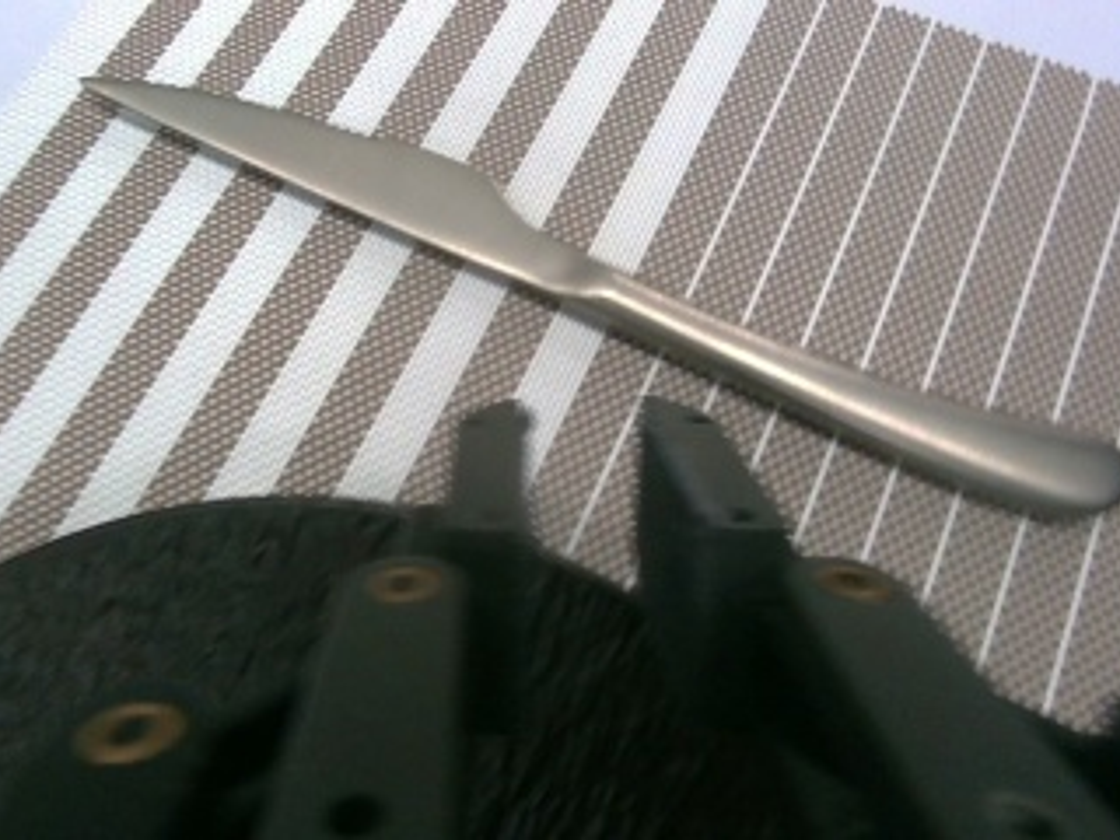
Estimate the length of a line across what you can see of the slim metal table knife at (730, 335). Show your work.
True size: about 22.1 cm
Opposite edges: (139, 80), (1116, 502)
Apparent size = sqrt((1116 - 139)^2 + (502 - 80)^2) = 1064 px
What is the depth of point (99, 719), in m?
0.061
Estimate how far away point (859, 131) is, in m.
0.170
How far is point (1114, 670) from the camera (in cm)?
13.8
